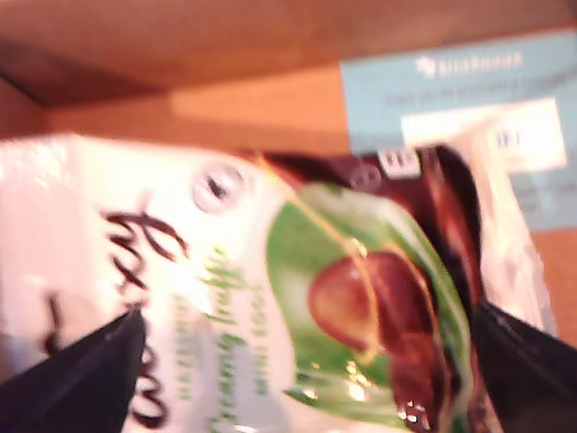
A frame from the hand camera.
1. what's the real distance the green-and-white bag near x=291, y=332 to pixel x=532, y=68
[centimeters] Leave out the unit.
11.3
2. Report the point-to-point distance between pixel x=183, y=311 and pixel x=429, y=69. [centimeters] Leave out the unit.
10.7
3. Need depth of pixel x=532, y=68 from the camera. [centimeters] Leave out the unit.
17.9
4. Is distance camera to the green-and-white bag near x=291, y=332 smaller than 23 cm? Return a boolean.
True
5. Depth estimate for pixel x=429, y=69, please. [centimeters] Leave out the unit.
18.2
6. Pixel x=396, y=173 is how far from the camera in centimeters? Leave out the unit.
15.1
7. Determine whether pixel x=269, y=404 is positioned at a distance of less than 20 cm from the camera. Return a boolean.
True
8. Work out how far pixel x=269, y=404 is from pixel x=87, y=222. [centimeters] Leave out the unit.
6.5
